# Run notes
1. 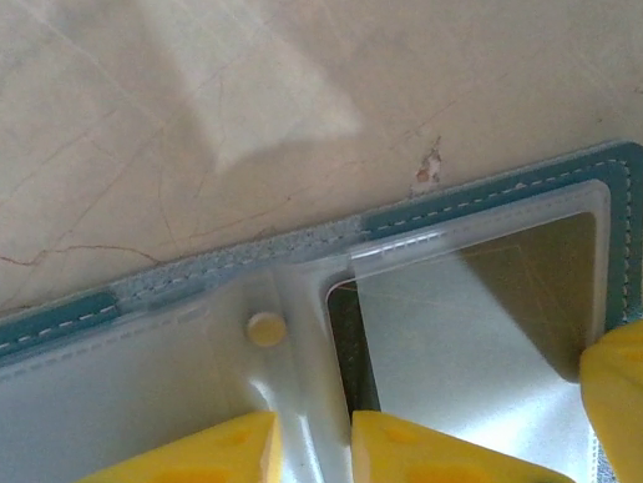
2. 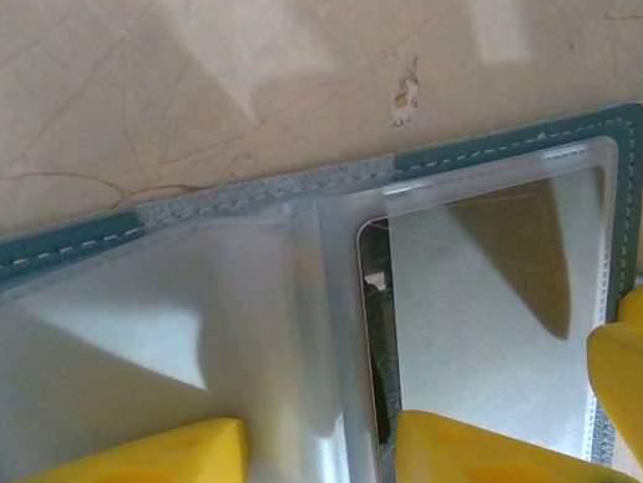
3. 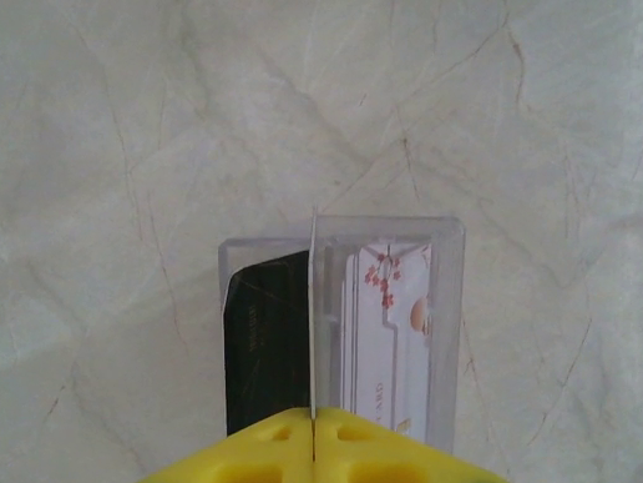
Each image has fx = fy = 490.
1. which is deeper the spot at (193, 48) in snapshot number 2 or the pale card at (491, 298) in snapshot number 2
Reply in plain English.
Of the spot at (193, 48) in snapshot number 2 and the pale card at (491, 298) in snapshot number 2, the camera is farther from the pale card at (491, 298) in snapshot number 2.
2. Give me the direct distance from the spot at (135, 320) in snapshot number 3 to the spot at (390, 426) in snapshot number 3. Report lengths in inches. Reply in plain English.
A straight line from the spot at (135, 320) in snapshot number 3 to the spot at (390, 426) in snapshot number 3 would be 4.7 in long.
